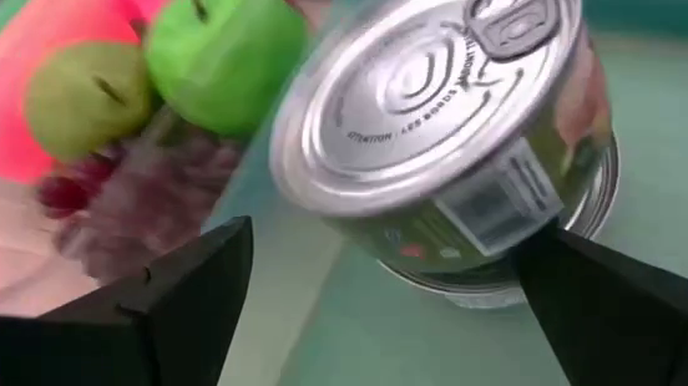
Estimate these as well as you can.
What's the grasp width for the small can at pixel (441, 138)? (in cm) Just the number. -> 6.6
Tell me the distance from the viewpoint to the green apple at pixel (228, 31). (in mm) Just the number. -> 175
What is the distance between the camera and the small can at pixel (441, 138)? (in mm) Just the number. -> 82
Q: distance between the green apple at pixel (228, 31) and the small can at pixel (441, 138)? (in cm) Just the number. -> 12.7
